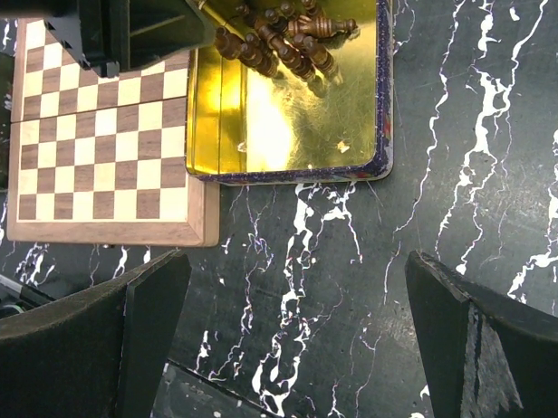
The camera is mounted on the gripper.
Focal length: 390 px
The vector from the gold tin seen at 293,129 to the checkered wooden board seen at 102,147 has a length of 214 millimeters.
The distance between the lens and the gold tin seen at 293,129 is 359 millimeters.
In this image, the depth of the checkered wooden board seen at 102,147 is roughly 436 millimeters.
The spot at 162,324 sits 129 millimeters from the camera.
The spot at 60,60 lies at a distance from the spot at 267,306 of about 373 millimeters.
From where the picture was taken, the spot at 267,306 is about 365 millimeters away.
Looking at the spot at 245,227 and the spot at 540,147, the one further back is the spot at 245,227.
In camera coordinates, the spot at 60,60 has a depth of 477 millimeters.
